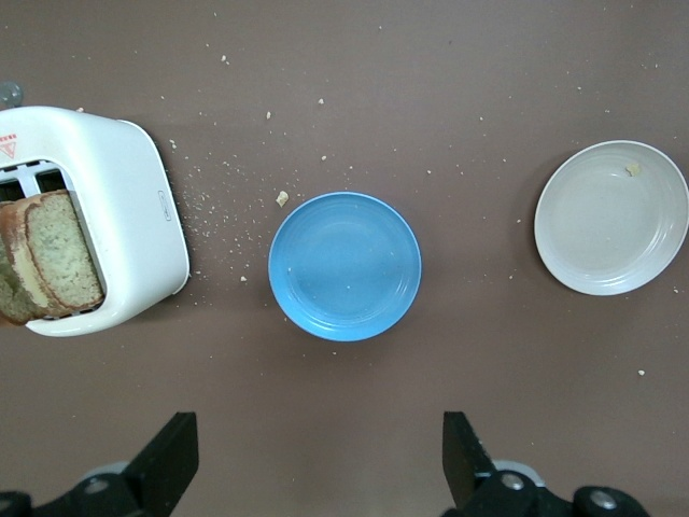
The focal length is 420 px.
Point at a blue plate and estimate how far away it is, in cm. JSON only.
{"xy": [345, 265], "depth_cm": 55.7}
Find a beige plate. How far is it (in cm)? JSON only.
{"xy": [612, 215], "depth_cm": 53.5}
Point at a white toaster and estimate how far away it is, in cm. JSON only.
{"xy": [120, 206], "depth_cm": 41.3}
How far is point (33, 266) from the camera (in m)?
0.37
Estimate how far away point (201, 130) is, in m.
0.53
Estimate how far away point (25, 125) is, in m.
0.37
